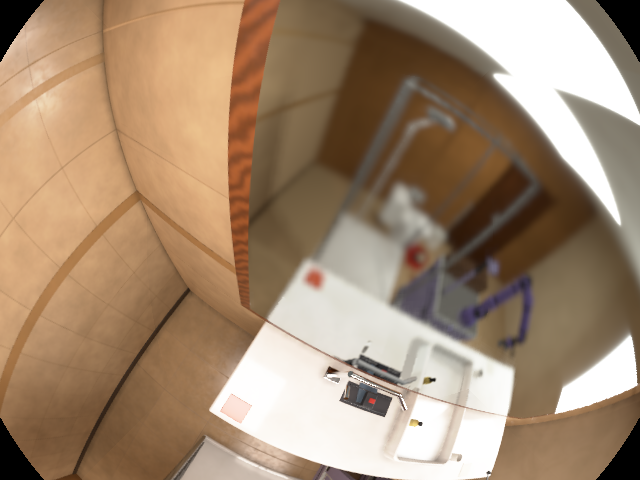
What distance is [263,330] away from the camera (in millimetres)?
1174

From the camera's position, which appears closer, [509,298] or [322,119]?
[322,119]

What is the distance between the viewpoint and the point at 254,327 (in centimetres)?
156.8

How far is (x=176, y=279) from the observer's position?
65.57 inches

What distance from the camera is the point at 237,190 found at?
38.2 centimetres

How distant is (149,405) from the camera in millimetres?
1191

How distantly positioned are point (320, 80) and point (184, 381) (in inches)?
91.44

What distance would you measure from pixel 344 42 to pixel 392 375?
41.00 inches

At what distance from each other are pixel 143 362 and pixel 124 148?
1950 millimetres

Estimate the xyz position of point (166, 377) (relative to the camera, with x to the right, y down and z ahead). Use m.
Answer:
(-1.436, 1.287, 1.424)

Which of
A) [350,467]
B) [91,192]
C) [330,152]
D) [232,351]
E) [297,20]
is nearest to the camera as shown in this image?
[297,20]

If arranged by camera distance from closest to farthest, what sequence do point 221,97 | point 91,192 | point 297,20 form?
point 297,20 → point 221,97 → point 91,192

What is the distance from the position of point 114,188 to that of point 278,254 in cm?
98.1

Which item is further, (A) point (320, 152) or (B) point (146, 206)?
(B) point (146, 206)

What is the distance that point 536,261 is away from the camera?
0.199 meters

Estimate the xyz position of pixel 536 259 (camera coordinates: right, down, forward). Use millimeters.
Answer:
(297, 27, 197)

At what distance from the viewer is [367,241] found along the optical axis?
0.327m

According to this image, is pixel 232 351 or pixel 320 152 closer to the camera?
pixel 320 152

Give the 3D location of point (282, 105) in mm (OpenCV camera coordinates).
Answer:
(-45, -163, 230)

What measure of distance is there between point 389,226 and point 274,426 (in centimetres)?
121.9

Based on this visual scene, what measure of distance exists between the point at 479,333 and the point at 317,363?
1.009 meters

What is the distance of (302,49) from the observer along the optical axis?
6.72 inches

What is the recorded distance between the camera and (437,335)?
425mm
